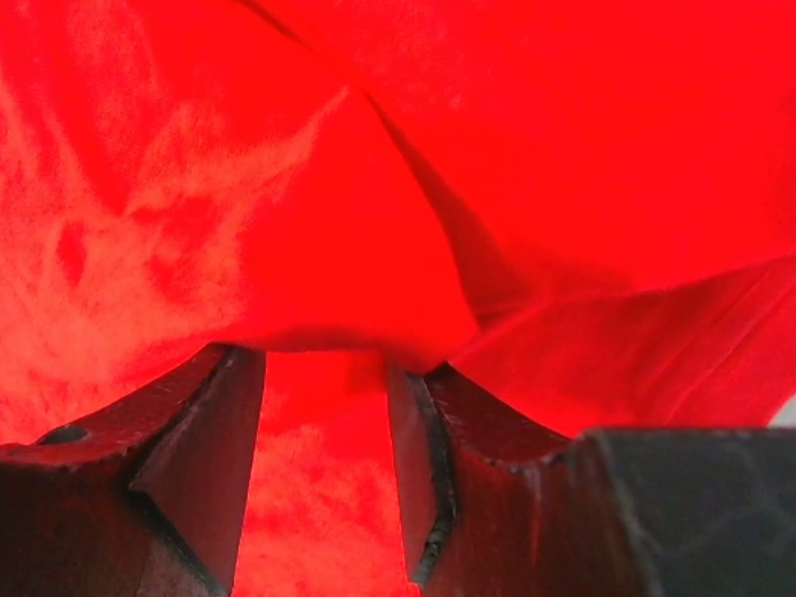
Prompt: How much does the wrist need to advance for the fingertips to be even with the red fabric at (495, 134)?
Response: 1.9 cm

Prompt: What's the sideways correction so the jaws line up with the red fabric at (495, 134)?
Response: 3.7 cm to the right

